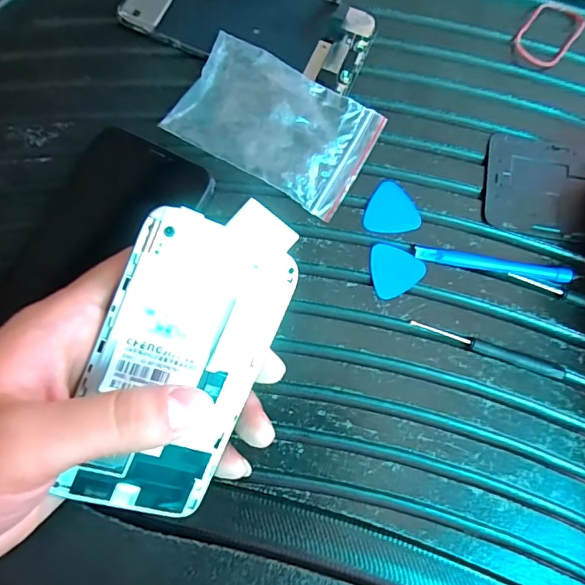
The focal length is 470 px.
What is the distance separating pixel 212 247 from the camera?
6.94 inches

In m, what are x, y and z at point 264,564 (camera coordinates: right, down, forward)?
(-0.013, 0.125, 0.219)

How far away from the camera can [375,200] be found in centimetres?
26.6

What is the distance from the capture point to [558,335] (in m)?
0.25

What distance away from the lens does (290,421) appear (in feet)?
0.78

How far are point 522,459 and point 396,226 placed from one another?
135 mm

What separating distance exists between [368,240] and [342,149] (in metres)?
0.05

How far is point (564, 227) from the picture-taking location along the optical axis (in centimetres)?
26.5

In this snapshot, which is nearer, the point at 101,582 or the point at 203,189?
the point at 101,582

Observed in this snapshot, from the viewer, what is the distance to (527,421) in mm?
240

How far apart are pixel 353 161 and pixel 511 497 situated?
0.630 feet

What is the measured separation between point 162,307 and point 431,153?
0.606 feet

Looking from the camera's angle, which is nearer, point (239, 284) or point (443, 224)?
point (239, 284)

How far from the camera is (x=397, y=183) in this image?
269mm

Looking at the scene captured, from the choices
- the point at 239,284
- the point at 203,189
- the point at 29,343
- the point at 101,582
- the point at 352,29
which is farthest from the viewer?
the point at 352,29

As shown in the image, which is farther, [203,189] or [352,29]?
[352,29]

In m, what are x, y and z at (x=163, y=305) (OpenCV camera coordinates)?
(-0.048, 0.005, 0.177)

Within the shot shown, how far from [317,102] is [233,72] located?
0.05 m

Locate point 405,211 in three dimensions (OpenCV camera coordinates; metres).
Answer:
(0.063, -0.046, 0.266)

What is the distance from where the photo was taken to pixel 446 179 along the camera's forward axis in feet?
0.89

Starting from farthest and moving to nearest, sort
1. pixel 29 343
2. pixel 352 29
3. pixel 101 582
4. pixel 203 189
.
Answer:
pixel 352 29 → pixel 203 189 → pixel 101 582 → pixel 29 343

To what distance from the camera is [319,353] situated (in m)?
0.25

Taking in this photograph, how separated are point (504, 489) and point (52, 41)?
1.166 feet
